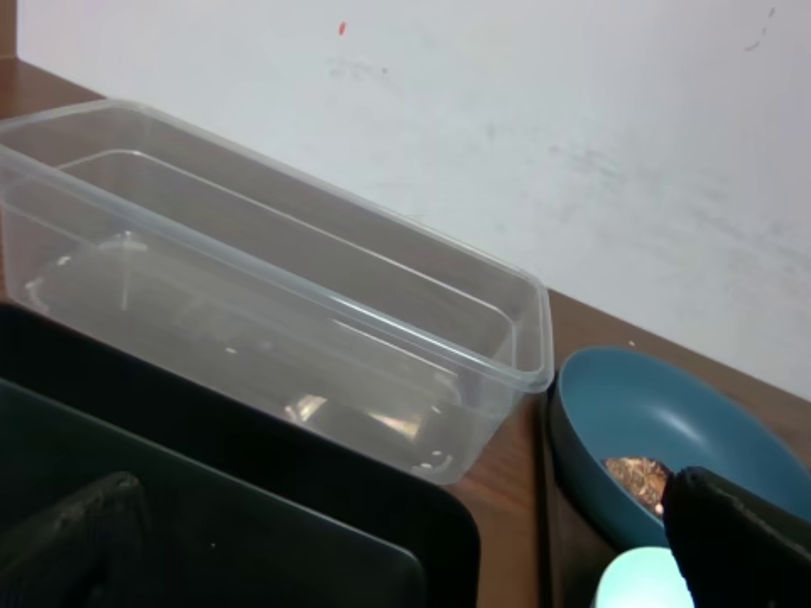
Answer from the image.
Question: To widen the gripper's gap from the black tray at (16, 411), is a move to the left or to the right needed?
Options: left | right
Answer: right

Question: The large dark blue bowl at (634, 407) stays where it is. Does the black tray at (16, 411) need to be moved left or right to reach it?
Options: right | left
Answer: right

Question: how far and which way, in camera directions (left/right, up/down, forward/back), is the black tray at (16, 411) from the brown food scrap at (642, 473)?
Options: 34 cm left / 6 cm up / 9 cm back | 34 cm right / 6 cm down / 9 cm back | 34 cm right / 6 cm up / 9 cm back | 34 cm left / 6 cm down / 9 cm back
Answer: 34 cm left / 6 cm up / 9 cm back

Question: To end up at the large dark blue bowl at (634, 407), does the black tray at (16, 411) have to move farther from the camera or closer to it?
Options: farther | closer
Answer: farther

